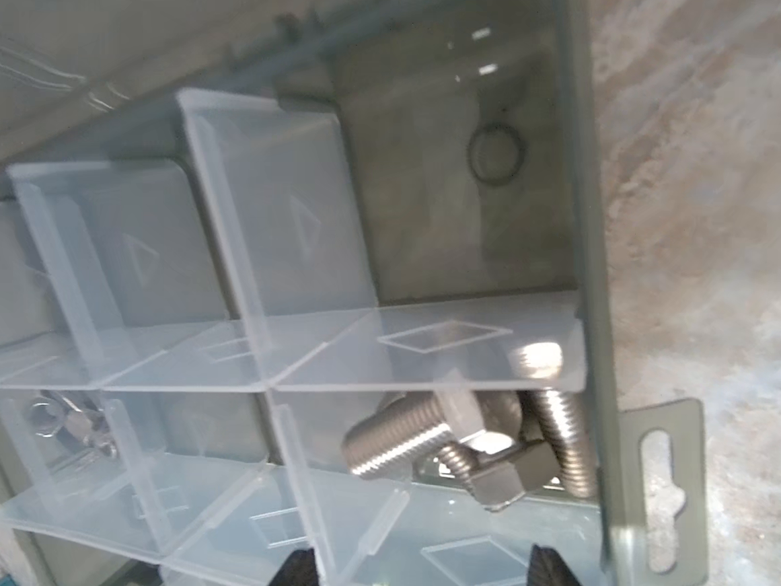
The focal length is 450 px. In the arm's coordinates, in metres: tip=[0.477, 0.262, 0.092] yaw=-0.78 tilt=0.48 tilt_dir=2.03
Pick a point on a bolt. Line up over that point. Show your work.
Bolt: pixel (558, 408)
Going straight down, the gripper lands at: (473, 475)
Error right in the image ≈ 0.019 m
Error up in the image ≈ 0.018 m
Image right, in the arm's axes = (cos(yaw), sin(yaw)) = (cos(-0.78), sin(-0.78)) = (0.711, -0.703)
Image up, in the arm's axes = (-sin(yaw), cos(yaw)) = (0.703, 0.711)
Move = error right × image right + error up × image up = 0.019 × (0.711, -0.703) + 0.018 × (0.703, 0.711) = (0.026, -0.001) m
New position = tip + move = (0.477, 0.262) + (0.026, -0.001) = (0.503, 0.261) m
Length of the move = √(0.026² + (-0.001)²) = 0.026 m
Lined up to begin with (within 0.02 m)? 0.026 ≥ 0.02, so no
